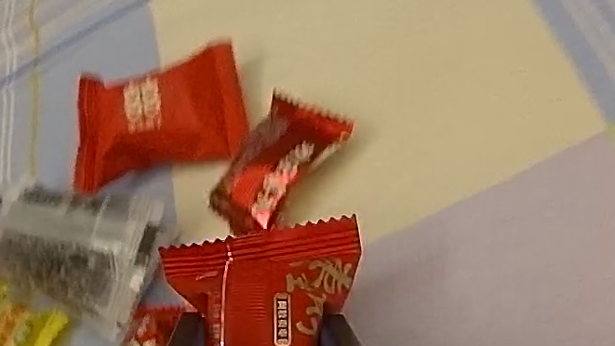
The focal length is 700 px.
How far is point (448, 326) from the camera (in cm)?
18.6
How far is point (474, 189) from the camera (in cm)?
20.5
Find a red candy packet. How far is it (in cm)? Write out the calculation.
Location: (178, 114)
Opposite edges: (79, 136), (242, 95)
Span in pixels = sqrt((242 - 79)^2 + (136 - 95)^2) = 168 px
Real span ≈ 6.4 cm
Distance = focal length * real span / span in pixels = 700 * 6.4 / 168 = 26.7 cm
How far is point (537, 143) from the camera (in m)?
0.202
